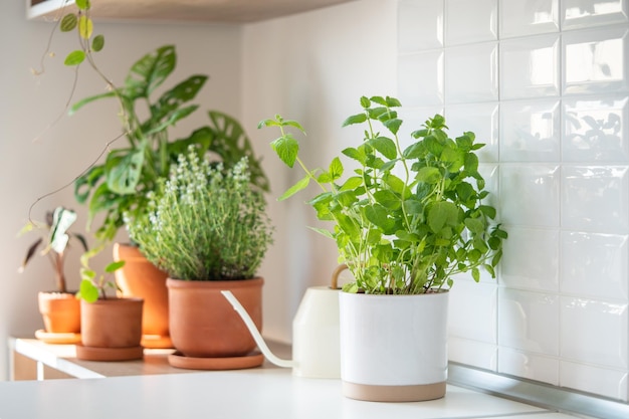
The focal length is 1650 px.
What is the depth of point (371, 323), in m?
2.258
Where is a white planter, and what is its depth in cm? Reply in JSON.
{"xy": [394, 347], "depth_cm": 225.5}
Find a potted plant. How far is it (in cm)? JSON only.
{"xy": [398, 244], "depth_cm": 225.5}
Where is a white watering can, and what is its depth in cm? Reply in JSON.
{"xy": [306, 332], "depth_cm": 247.8}
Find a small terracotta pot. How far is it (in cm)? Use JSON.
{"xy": [144, 287], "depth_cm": 289.3}
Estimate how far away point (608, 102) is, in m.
2.160
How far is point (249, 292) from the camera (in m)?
2.667
